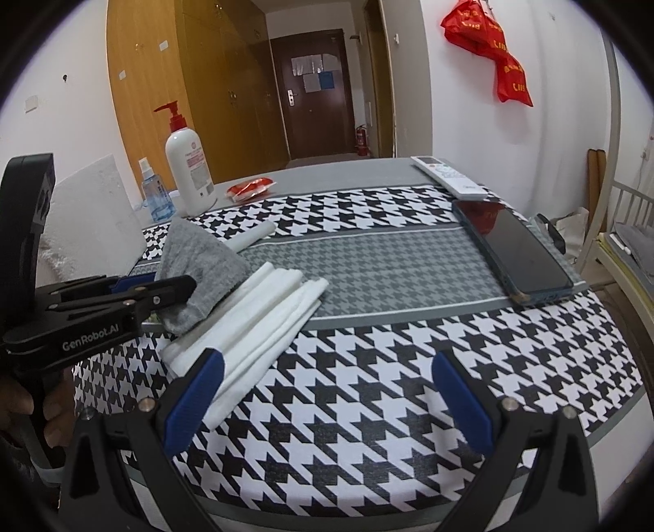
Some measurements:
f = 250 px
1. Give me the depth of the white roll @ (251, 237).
I'd say 0.259 metres.
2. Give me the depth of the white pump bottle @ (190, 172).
I'd say 0.319 metres.
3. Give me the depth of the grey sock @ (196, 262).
I'd say 0.166 metres.
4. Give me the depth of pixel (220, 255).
I'd say 0.175 metres.
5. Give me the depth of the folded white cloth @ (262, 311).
I'd say 0.165 metres.
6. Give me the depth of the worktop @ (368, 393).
I'd say 0.126 metres.
